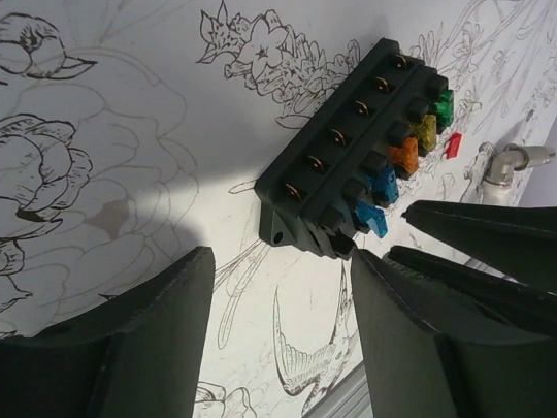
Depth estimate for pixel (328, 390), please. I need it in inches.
13.1 inches

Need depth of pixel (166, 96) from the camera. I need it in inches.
4.6 inches

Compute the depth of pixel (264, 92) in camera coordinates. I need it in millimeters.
144 millimeters

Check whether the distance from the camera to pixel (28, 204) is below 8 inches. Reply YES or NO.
YES

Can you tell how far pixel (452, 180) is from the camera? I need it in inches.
13.4 inches

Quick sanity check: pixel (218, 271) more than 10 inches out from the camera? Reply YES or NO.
NO

